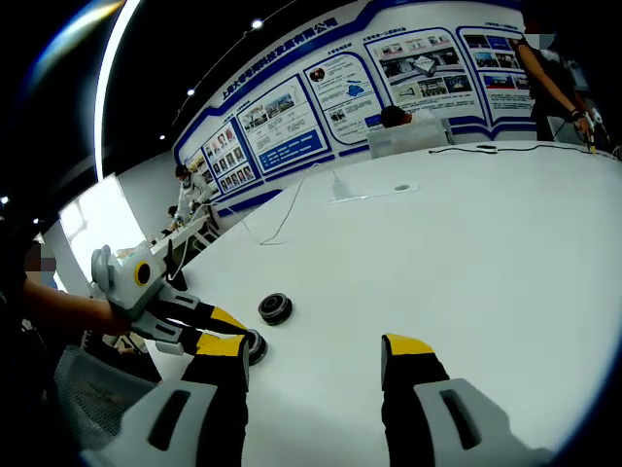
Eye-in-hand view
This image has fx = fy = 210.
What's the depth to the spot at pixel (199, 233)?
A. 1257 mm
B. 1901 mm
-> B
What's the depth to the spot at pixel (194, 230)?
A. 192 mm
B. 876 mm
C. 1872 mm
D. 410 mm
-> C
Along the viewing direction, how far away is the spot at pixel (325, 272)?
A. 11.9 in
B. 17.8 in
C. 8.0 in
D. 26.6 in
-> A
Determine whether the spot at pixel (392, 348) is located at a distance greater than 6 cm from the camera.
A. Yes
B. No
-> A
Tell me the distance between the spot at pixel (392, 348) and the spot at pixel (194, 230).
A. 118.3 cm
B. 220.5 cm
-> B
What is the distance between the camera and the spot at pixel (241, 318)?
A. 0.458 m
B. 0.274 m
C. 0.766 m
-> B
